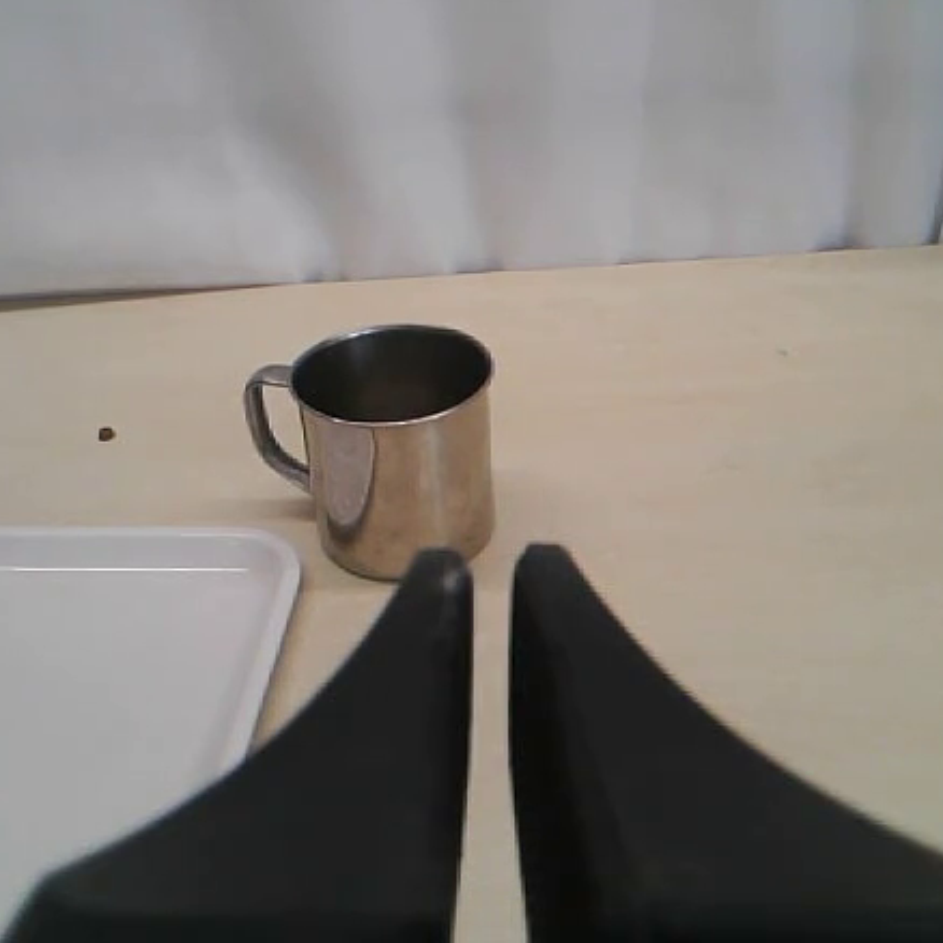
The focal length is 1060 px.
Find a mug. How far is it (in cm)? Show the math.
Location: (392, 399)
Opposite edges: (368, 328), (368, 575)
Size in pixels = 575 - 328 = 247 px
True size ~ 10.5 cm
Depth = focal length * true size / size in pixels = 1060 * 10.5 / 247 = 45.1 cm
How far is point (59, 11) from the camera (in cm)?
60.0
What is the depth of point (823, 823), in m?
0.06
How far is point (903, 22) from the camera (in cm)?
63.2
